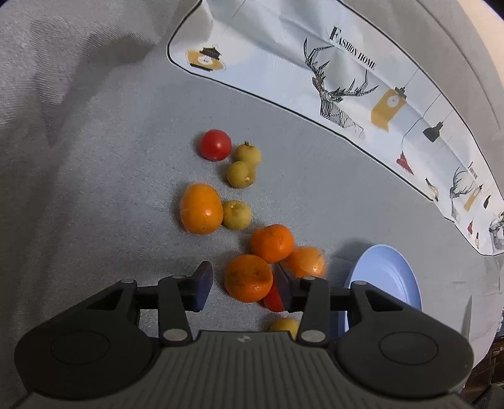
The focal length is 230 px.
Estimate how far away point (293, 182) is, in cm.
27.2
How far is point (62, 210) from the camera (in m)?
0.141
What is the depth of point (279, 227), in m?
0.198
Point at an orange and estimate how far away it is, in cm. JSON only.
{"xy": [247, 276], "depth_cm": 17.0}
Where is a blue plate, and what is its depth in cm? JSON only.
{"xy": [382, 266], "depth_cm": 28.3}
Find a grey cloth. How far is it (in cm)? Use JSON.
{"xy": [102, 124], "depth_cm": 17.6}
